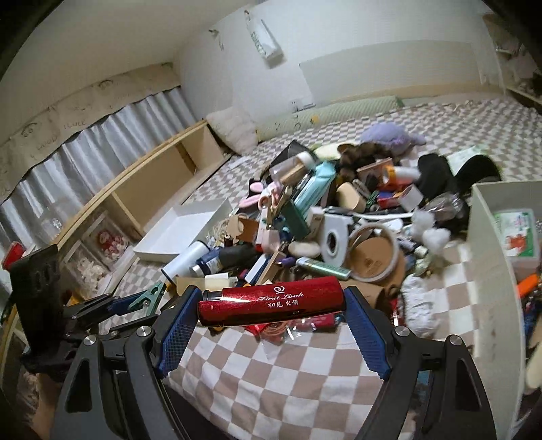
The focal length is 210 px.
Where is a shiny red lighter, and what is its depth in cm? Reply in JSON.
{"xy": [271, 301], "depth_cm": 10.2}
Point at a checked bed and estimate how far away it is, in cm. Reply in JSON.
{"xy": [271, 366], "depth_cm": 24.6}
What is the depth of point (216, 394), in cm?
23.0
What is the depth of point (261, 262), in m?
0.38
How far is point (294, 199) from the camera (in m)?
0.36
